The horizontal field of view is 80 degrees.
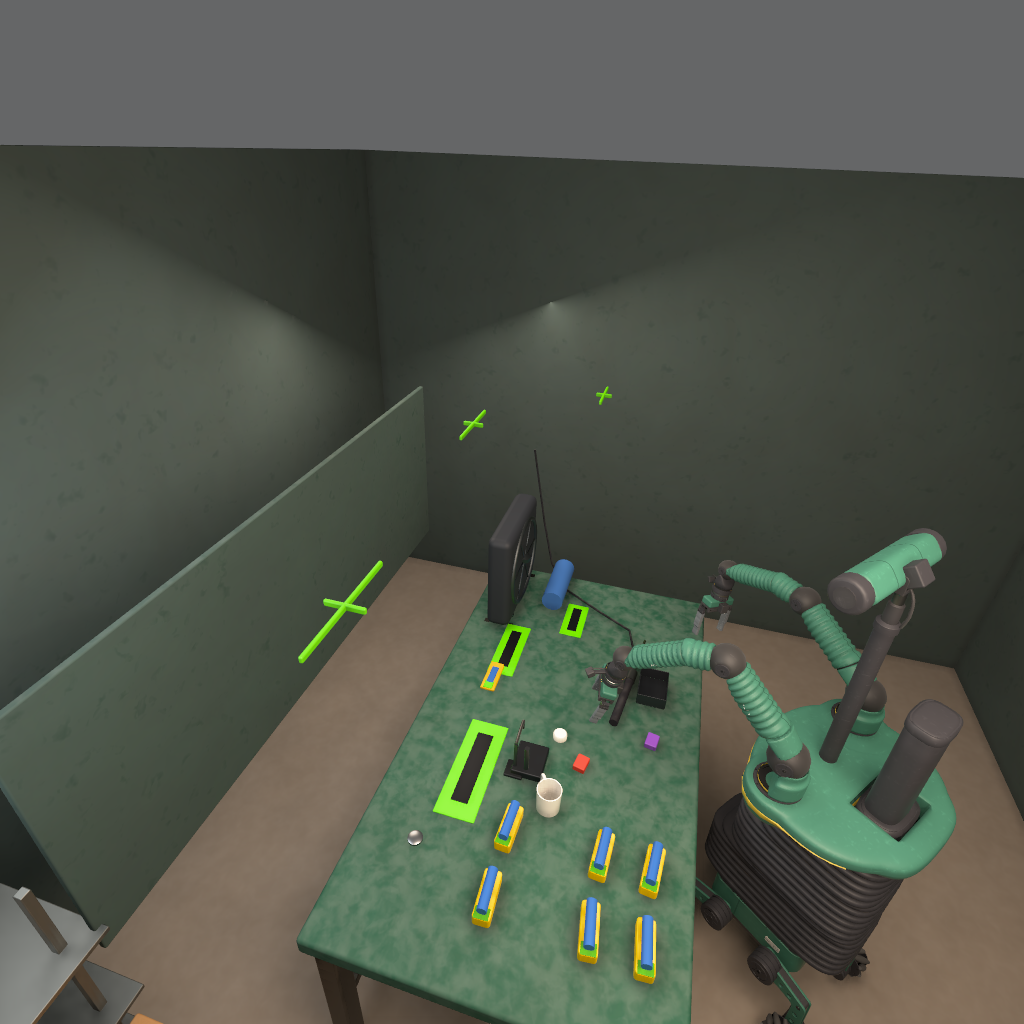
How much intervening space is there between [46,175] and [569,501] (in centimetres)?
273.7

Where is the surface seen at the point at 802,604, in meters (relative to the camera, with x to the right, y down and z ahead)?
(0.910, 0.290, 1.915)

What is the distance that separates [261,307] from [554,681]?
190.8 centimetres

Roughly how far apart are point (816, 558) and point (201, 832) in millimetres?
3302

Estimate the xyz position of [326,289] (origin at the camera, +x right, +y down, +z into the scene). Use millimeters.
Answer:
(-891, -1069, 2936)

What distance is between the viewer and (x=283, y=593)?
6.430 ft

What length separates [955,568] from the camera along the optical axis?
3.23m

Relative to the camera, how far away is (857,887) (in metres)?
1.62

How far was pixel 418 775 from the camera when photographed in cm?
192.6

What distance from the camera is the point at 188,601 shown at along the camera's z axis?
155.3 centimetres

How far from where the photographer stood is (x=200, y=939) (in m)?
2.20

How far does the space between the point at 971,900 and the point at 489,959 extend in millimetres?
2123

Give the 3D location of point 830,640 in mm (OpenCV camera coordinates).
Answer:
(969, 391, 1859)

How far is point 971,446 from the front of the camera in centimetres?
292.1

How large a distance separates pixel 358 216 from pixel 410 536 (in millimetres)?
1649

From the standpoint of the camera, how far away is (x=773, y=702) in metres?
1.59

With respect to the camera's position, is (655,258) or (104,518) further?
(655,258)

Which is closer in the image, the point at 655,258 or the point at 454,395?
the point at 655,258

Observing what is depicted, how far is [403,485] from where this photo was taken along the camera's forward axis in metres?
2.73

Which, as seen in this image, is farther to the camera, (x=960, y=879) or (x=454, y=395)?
(x=454, y=395)

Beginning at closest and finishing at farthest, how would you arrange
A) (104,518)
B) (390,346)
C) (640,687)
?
(104,518), (640,687), (390,346)

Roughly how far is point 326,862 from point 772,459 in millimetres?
2812

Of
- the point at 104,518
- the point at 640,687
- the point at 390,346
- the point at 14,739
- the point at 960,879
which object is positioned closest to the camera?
the point at 14,739
